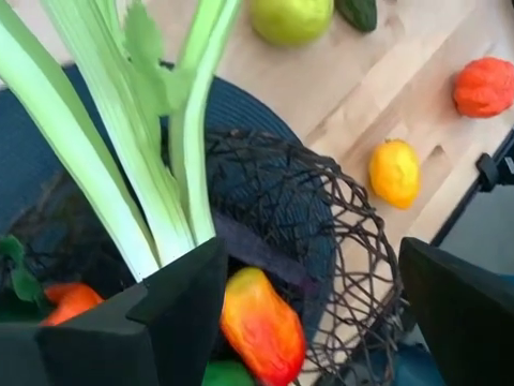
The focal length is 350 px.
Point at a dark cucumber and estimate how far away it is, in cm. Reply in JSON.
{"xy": [364, 19], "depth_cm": 37.5}
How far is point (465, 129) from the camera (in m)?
0.485
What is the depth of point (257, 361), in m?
0.299
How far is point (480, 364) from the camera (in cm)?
7.0
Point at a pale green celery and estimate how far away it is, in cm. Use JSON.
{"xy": [76, 16], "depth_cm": 11.7}
